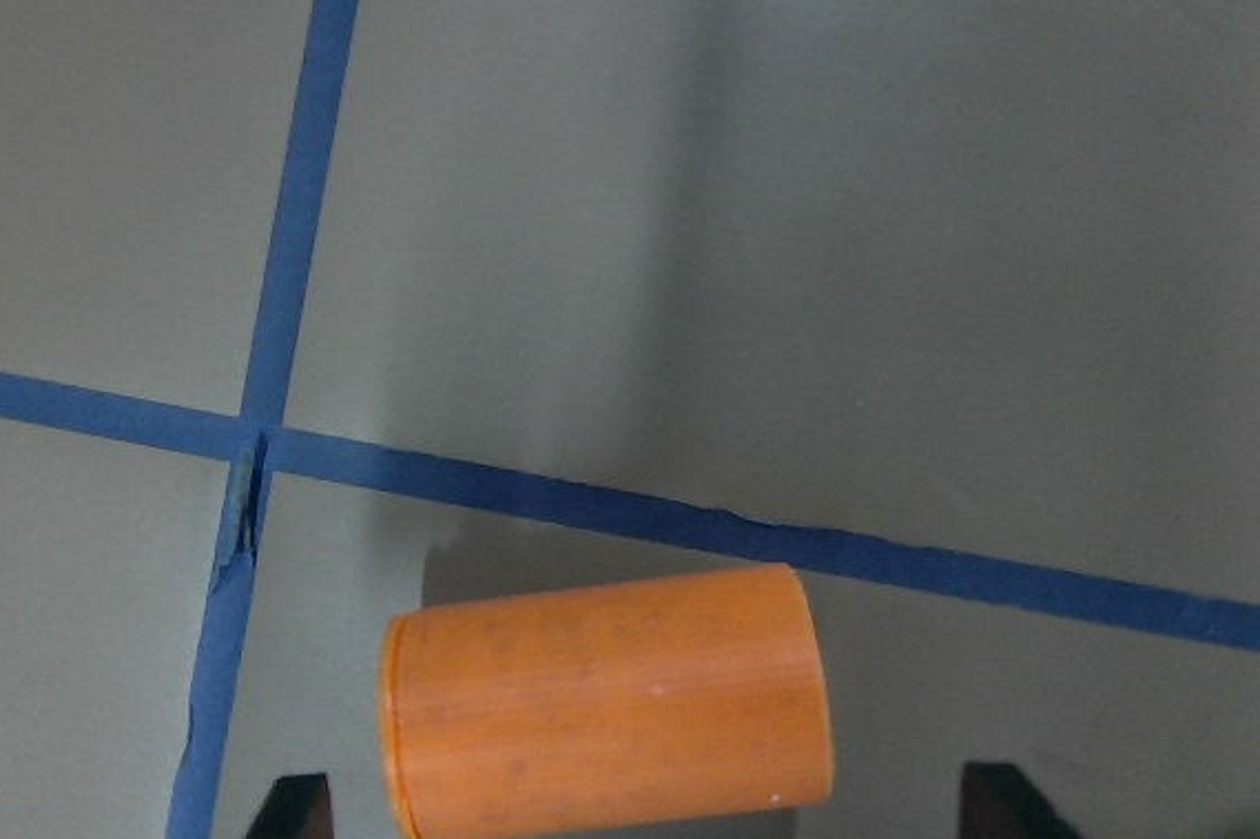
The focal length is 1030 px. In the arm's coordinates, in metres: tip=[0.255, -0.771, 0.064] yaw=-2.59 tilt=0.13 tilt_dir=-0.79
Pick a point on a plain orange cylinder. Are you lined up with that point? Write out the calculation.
Plain orange cylinder: at (601, 707)
Going straight down, the gripper lands at: (632, 753)
Error right in the picture ≈ -0.006 m
Error up in the picture ≈ 0.008 m
Picture right, in the arm's axes = (cos(yaw), sin(yaw)) = (cos(-2.59), sin(-2.59)) = (-0.852, -0.524)
Picture up, in the arm's axes = (-sin(yaw), cos(yaw)) = (0.524, -0.852)
Move = error right × picture right + error up × picture up = -0.006 × (-0.852, -0.524) + 0.008 × (0.524, -0.852) = (0.009, -0.004) m
Goal = tip + move = (0.255, -0.771) + (0.009, -0.004) = (0.264, -0.775) m
Length of the move = √(0.009² + (-0.004)²) = 0.010 m
Lined up (within 0.02 m)? 0.010 < 0.02, so yes
